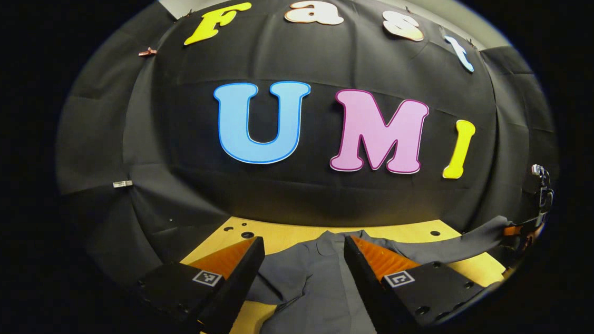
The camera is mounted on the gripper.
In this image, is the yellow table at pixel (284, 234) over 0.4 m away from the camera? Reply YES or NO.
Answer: YES
